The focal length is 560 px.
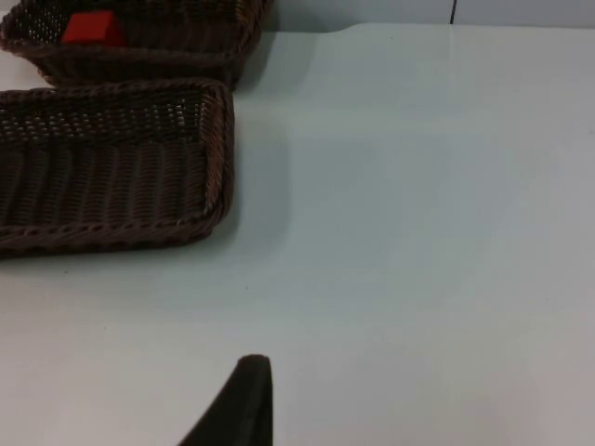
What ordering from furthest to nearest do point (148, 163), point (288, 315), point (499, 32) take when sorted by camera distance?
point (499, 32) → point (148, 163) → point (288, 315)

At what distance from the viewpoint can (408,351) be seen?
424mm

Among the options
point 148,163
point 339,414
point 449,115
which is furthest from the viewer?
point 449,115

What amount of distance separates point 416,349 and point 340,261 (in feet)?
0.329

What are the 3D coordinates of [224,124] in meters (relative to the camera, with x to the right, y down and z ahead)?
(-0.065, -0.103, 0.510)

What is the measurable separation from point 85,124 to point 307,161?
0.226 m

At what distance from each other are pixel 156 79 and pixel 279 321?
332 mm

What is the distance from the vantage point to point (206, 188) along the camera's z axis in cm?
52.8

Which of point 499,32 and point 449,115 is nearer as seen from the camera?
point 449,115

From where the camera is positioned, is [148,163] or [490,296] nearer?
[490,296]

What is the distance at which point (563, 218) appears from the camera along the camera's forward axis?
19.81 inches

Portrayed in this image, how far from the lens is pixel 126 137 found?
0.580 metres

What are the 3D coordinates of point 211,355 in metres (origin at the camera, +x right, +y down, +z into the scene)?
(-0.064, 0.088, 0.429)

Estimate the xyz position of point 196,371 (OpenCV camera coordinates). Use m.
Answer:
(-0.074, 0.098, 0.421)

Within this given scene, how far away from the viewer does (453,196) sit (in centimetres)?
52.6

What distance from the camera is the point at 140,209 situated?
51.7cm

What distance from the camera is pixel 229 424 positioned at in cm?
8.6

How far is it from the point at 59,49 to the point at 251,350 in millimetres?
396

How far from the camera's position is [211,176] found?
490 mm

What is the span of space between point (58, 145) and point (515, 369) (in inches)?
18.58

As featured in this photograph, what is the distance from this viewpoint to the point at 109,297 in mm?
468

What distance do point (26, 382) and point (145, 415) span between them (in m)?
0.097

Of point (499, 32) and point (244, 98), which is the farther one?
point (499, 32)
